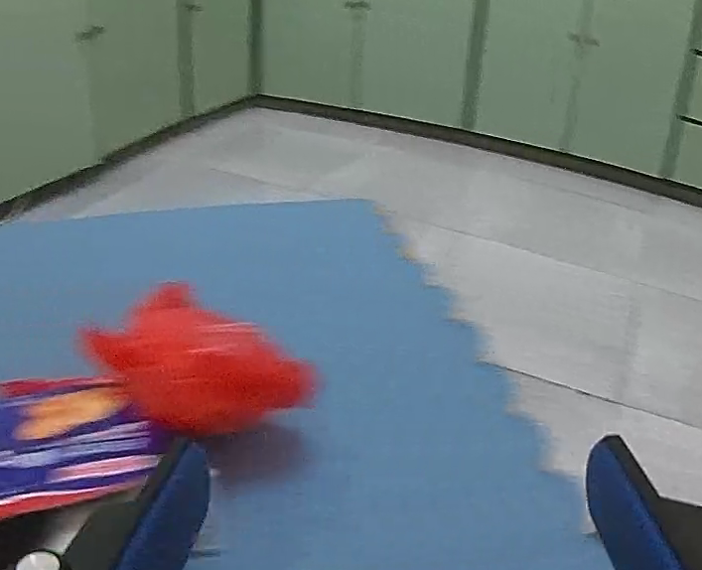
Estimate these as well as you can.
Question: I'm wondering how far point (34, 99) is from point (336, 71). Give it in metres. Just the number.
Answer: 1.157

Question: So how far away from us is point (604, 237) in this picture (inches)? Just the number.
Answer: 62.9

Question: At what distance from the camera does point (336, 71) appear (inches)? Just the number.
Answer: 88.5

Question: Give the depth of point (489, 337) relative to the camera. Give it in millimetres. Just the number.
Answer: 1191

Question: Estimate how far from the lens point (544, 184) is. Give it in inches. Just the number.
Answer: 75.4

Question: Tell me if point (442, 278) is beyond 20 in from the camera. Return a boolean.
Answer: True

